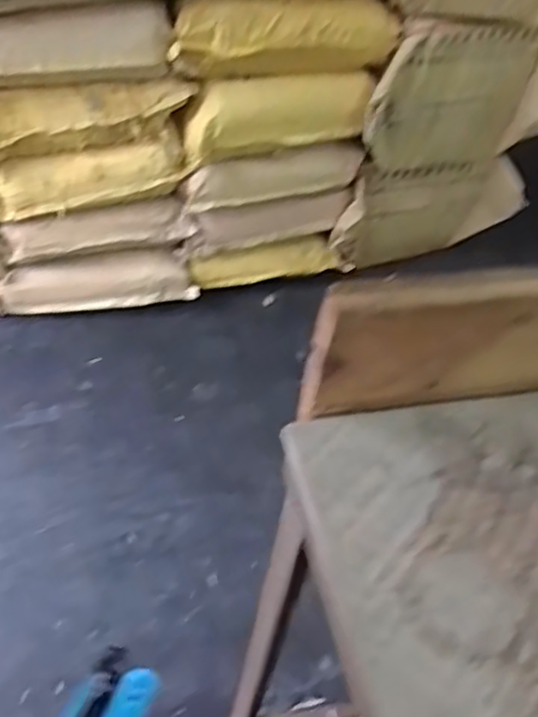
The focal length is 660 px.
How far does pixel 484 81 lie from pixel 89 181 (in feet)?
2.63

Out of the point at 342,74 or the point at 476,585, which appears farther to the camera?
the point at 342,74

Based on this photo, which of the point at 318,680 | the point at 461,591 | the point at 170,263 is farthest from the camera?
the point at 170,263

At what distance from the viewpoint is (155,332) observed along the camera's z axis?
1.44m

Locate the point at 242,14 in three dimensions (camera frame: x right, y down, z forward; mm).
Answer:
(-46, -596, 1101)

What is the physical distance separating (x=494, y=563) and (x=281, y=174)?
109.8 cm

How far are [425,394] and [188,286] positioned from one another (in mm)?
1073

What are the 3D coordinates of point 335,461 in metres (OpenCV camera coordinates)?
(0.038, 0.060, 0.389)

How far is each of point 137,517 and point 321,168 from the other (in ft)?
2.58

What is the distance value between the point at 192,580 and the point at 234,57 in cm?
90.9

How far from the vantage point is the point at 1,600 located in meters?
1.06

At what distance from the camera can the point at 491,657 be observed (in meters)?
0.33

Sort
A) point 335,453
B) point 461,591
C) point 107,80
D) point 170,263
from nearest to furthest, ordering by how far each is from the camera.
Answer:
point 461,591 < point 335,453 < point 107,80 < point 170,263

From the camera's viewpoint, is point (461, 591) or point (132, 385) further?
point (132, 385)

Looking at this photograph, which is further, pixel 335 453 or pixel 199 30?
pixel 199 30

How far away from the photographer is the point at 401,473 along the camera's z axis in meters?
0.39

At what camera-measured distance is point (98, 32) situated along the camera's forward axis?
1089 millimetres

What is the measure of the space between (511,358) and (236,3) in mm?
929

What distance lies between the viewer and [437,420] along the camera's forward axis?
420mm

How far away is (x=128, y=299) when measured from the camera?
4.714ft

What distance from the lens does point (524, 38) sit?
4.050ft

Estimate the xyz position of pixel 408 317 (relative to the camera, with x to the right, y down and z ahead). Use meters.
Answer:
(0.075, -0.023, 0.360)

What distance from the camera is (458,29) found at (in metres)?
1.17
